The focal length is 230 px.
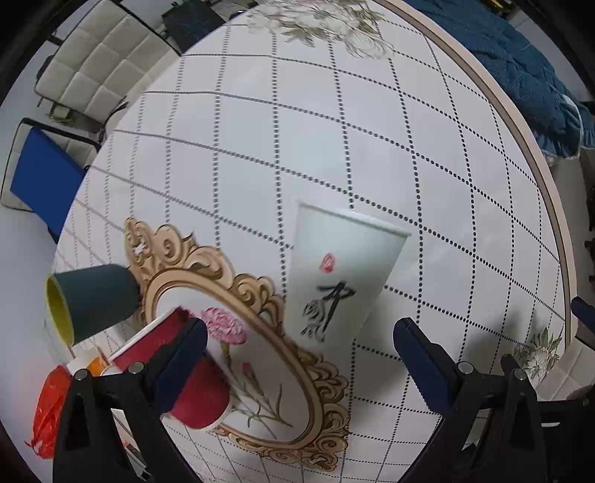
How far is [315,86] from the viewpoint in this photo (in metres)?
0.17

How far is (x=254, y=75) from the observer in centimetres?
17.6

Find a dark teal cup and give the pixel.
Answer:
[93,301]

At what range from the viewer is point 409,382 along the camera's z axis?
0.19 m

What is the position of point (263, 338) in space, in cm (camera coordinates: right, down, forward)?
(-3.3, 8.0, 20.2)

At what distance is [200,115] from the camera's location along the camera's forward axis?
188 mm

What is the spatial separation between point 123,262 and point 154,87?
23.1 centimetres

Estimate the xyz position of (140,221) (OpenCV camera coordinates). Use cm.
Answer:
(-17.9, -3.6, 21.0)

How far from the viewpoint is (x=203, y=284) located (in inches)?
8.06

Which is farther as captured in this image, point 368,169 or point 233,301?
point 233,301

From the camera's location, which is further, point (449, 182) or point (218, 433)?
point (218, 433)

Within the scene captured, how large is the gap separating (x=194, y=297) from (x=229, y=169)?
0.419 feet

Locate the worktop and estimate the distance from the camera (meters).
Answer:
(335, 123), 0.173 meters

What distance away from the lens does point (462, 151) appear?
6.22 inches

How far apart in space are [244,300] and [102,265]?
6.68 inches

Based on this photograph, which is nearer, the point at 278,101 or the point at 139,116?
the point at 278,101

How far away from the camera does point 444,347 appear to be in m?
0.18

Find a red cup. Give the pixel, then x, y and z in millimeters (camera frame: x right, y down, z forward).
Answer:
(193, 386), at (-93, 118, 160)

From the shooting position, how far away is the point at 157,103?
0.19 meters

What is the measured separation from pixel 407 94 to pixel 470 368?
22.1 centimetres
